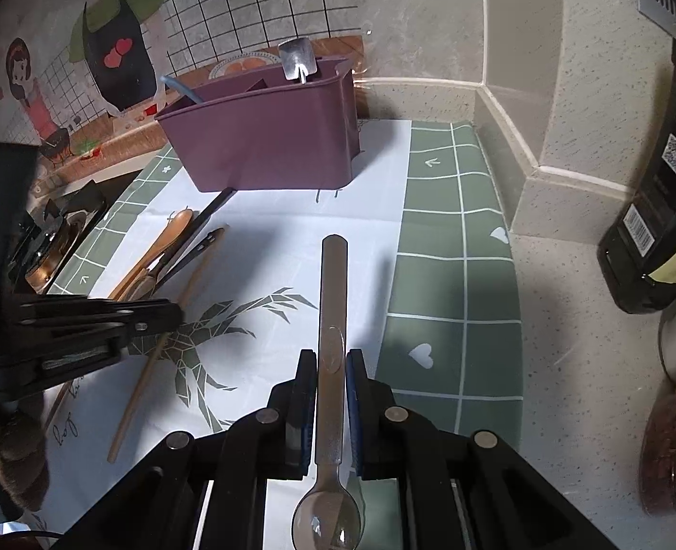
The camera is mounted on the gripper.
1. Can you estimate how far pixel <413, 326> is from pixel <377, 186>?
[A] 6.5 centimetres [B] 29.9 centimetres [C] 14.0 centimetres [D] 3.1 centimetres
C
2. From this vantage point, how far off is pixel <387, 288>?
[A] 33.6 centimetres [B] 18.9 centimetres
B
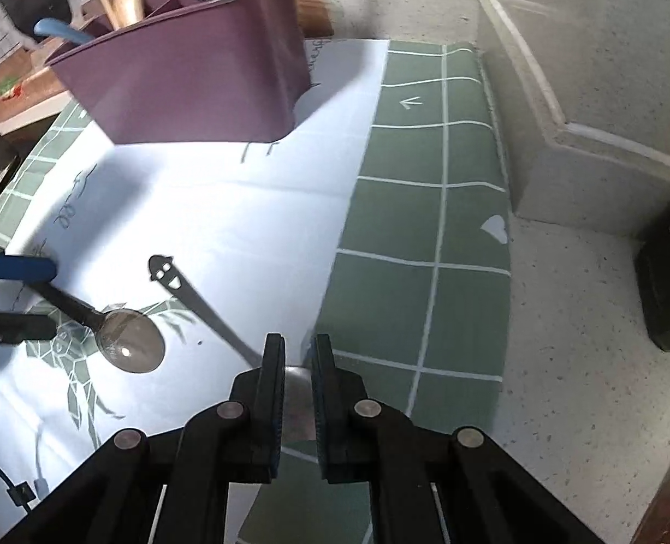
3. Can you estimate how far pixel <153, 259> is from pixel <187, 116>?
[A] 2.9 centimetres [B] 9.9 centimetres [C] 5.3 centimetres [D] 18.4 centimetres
B
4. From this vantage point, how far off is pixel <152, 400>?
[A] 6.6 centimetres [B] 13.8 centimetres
B
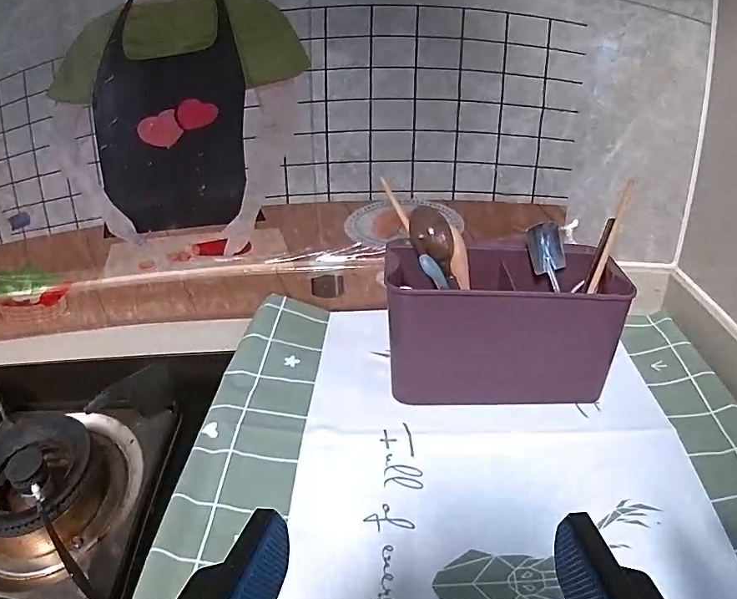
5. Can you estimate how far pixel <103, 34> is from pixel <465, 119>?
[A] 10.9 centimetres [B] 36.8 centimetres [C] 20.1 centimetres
B
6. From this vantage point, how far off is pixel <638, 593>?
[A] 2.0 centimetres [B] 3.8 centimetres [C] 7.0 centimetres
C
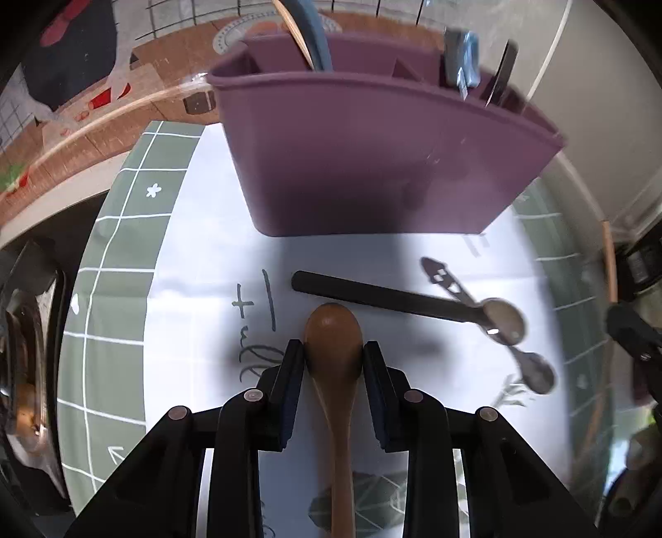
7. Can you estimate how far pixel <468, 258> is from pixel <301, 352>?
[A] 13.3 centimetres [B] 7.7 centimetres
A
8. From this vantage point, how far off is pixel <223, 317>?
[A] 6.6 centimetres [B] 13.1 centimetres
B
